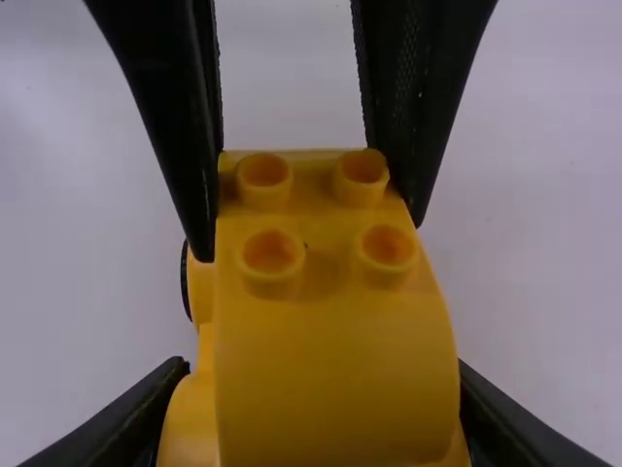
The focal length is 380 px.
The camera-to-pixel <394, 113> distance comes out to 6.7 centimetres.
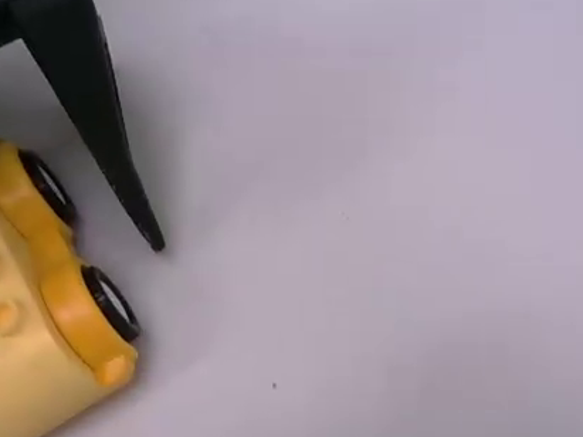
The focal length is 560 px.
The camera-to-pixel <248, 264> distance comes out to 19.1 centimetres.
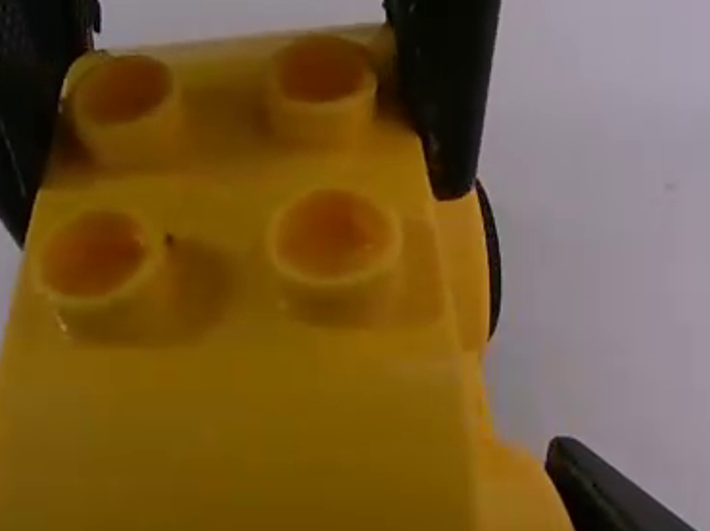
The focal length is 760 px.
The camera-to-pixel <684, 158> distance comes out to 14.7 centimetres.
